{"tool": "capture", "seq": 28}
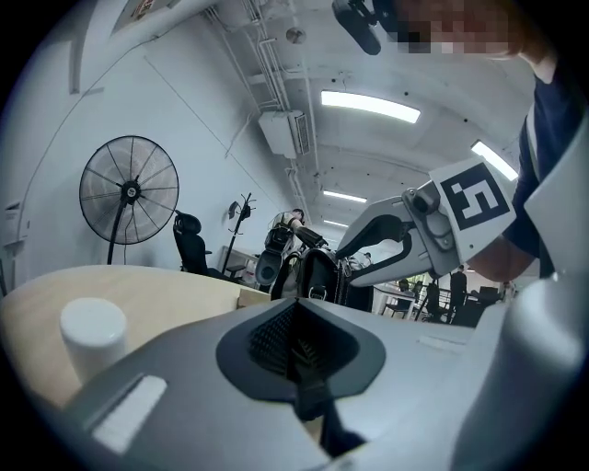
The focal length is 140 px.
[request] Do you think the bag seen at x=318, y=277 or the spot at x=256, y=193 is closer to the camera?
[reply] The bag seen at x=318, y=277
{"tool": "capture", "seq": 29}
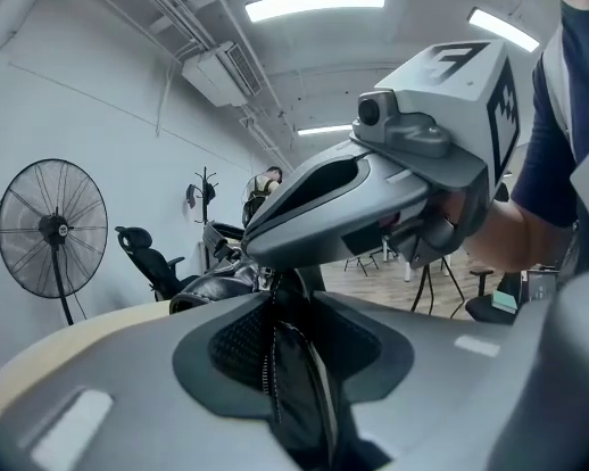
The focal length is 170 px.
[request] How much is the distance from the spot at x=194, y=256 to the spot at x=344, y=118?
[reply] 4.57 m
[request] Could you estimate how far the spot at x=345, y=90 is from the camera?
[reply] 2.71 m
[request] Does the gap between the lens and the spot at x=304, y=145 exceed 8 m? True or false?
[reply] False
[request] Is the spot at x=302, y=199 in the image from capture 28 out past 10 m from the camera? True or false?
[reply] False
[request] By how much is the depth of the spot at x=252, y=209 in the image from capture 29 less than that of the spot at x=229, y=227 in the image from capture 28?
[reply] 0.51 m
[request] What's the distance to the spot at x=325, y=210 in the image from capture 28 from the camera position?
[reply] 5.88 m
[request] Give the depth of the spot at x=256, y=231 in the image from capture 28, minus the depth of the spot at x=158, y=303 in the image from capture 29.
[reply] 2.55 m
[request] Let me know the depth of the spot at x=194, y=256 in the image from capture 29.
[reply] 2.08 m
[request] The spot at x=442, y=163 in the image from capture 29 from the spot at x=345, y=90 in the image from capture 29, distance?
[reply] 4.06 m
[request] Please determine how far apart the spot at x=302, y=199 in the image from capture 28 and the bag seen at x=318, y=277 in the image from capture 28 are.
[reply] 4.38 m
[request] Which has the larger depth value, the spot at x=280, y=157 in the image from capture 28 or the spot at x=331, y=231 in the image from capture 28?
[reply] The spot at x=331, y=231 in the image from capture 28
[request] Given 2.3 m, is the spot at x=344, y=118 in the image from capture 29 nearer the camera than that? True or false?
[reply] False
